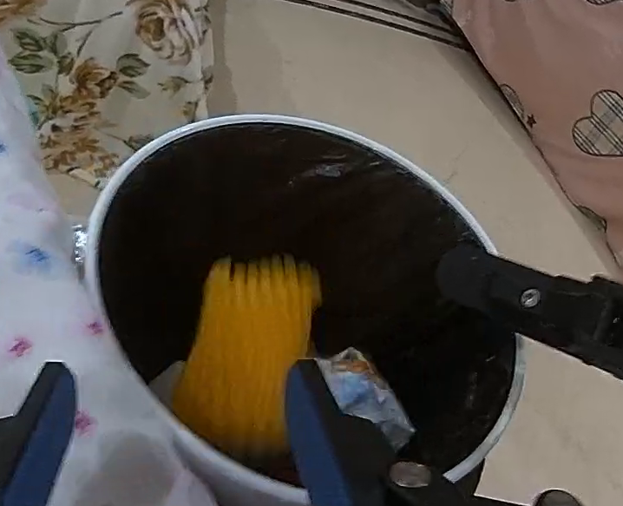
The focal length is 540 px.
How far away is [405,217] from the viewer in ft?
0.984

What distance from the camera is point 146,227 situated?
0.823ft

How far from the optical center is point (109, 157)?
817 mm

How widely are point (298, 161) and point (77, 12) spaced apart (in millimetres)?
562

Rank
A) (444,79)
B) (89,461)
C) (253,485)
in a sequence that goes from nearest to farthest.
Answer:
(89,461) < (253,485) < (444,79)

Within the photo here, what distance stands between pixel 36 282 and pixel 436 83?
158.1 cm

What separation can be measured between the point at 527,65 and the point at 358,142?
56.41 inches

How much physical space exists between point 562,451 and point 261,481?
2.955 feet

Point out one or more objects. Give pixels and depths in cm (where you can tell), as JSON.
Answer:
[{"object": "bin", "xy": [113, 222], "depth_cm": 21.1}, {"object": "yellow foam net", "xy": [252, 345]}]

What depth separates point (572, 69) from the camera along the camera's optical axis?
1.304m

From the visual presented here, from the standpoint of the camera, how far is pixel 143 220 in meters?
0.246

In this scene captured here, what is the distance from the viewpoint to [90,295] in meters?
0.170

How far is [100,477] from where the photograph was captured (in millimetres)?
121

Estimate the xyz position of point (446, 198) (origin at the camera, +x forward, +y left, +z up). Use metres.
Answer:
(0.282, -0.074, 0.028)

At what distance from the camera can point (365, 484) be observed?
0.083 metres

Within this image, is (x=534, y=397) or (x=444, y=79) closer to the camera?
(x=534, y=397)

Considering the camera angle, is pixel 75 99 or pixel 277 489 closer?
pixel 277 489

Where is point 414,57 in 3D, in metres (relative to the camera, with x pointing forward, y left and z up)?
(1.640, -0.356, 0.616)
